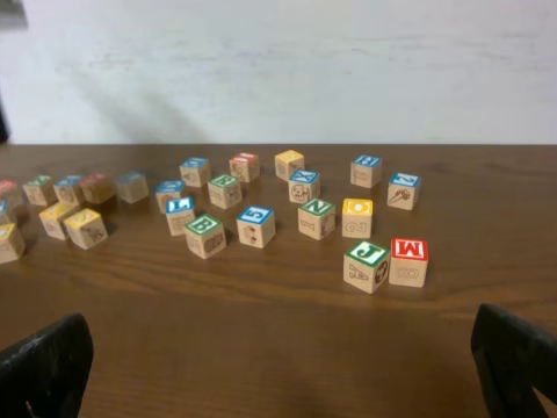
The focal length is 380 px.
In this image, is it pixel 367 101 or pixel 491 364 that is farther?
pixel 367 101

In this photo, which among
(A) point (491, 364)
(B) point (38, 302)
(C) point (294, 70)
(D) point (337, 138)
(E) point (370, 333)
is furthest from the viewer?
(D) point (337, 138)

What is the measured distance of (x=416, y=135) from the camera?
0.590m

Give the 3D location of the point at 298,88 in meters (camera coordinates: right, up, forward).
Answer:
(0.031, 0.186, 0.582)

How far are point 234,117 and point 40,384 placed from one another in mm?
583

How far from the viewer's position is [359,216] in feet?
1.269

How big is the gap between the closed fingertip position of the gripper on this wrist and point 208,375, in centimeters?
20.5

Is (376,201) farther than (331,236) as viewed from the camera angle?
Yes

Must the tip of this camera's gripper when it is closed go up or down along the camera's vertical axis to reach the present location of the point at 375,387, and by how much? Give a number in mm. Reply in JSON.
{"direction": "down", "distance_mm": 87}

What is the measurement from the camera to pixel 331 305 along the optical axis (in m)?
0.322

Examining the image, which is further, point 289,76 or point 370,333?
point 289,76

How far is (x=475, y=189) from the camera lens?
46.4 centimetres

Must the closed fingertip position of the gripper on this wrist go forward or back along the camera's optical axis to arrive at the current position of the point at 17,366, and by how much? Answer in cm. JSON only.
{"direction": "back", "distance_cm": 2.5}

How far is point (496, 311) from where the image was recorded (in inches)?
3.43

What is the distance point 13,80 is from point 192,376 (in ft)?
2.180

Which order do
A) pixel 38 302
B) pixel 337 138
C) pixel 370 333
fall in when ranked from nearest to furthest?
pixel 370 333 < pixel 38 302 < pixel 337 138

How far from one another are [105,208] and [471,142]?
0.543m

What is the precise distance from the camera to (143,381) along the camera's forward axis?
0.274 meters

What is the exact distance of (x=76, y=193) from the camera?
0.490 metres

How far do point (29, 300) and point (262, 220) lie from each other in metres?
0.237

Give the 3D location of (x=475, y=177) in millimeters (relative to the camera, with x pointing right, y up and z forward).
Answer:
(256, 42, 492)

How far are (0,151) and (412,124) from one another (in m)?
0.747

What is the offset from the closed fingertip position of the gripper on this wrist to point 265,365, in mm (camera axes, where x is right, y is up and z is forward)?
(-8, -81, 183)

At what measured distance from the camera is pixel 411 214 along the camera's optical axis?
429 millimetres

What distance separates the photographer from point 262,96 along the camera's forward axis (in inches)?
23.54

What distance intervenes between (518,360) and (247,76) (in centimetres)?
56.8

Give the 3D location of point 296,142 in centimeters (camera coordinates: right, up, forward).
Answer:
(3.0, 11.1, 62.9)
